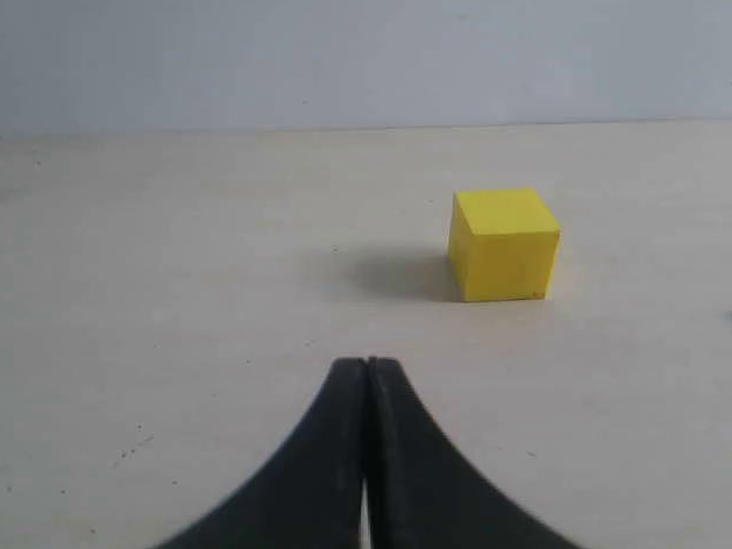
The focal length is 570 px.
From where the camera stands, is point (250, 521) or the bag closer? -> I don't see any bag in this image.
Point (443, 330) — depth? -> 38.7 centimetres
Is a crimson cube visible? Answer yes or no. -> no
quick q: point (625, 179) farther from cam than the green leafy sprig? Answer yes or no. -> I can't tell, because I don't see any green leafy sprig.
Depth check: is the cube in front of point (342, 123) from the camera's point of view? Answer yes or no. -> yes
